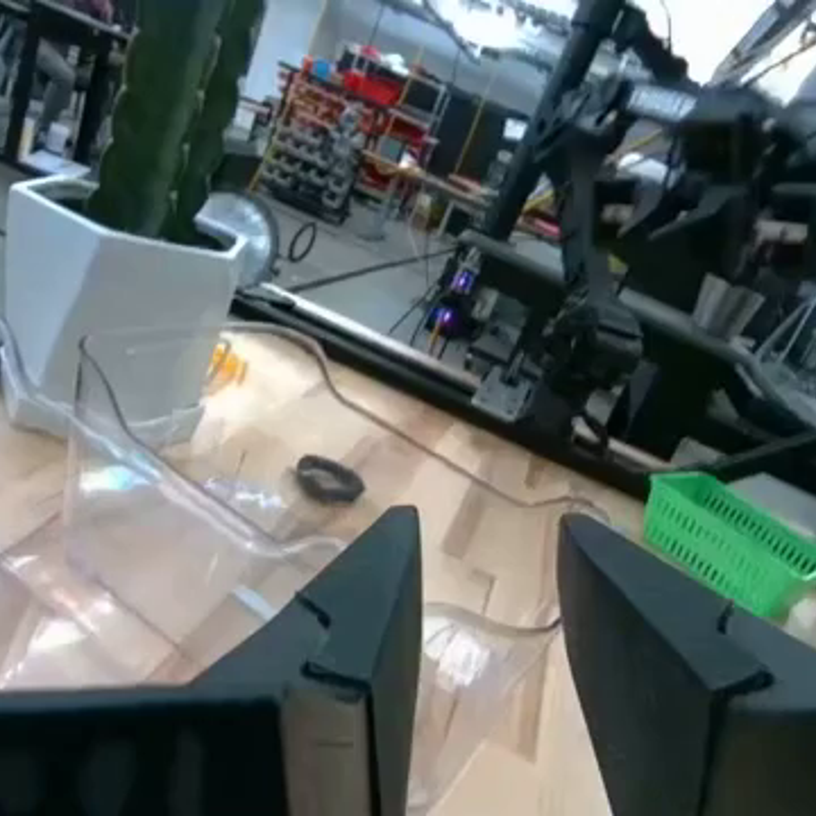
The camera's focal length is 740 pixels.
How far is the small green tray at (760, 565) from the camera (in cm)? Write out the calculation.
Real span ≈ 13.0 cm
Edge pixels: (651, 495), (807, 591)
Apparent span = √((807 − 651)² + (591 − 495)²) = 183 px
Distance = focal length × real span ÷ apparent span = 740 × 13.0 ÷ 183 = 52.6 cm
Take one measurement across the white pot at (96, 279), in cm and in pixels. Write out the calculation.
Real span ≈ 13.7 cm
Edge pixels: (4, 300), (220, 324)
Apparent span = √((220 − 4)² + (324 − 300)²) = 217 px
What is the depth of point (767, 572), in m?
0.545
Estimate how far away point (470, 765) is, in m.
0.287
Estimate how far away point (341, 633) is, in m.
0.068
